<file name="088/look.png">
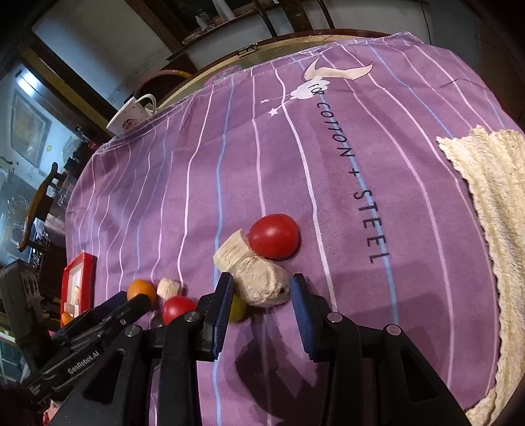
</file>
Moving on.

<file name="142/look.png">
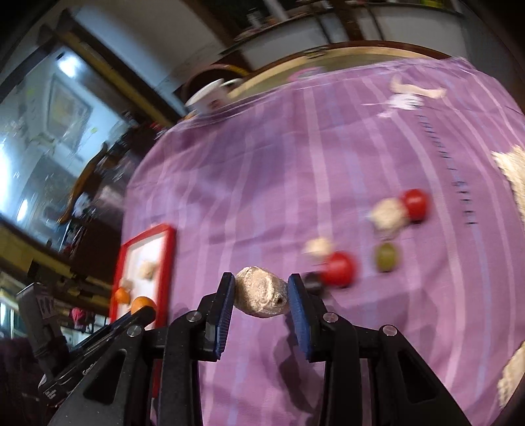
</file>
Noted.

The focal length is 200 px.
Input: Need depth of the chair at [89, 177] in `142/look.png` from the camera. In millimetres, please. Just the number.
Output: 625
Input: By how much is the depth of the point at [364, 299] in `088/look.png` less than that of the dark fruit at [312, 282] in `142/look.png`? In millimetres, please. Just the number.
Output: 62
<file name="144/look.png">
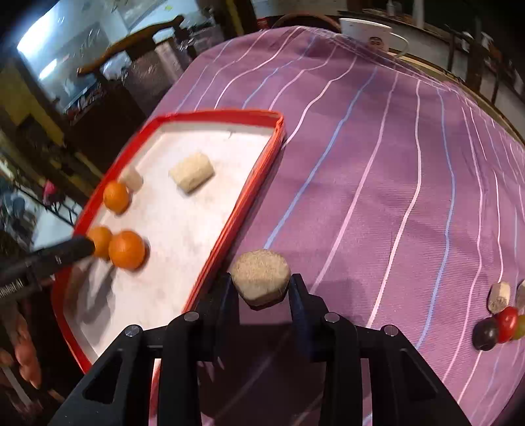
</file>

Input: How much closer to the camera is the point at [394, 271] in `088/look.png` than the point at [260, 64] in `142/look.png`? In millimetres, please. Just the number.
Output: 1061
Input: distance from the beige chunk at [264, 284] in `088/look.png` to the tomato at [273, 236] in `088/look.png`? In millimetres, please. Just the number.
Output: 31
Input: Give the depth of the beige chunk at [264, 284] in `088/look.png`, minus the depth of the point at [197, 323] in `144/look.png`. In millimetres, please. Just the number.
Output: 40
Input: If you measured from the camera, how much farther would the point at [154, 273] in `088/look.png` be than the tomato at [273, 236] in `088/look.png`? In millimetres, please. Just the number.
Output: 67
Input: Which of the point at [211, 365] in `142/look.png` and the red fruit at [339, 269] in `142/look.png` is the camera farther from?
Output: point at [211, 365] in `142/look.png`
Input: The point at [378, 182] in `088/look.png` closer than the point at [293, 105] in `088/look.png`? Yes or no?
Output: yes
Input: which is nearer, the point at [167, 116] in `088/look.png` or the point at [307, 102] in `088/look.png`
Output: point at [307, 102] in `088/look.png`
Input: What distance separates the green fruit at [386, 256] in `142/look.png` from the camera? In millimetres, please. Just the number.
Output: 143
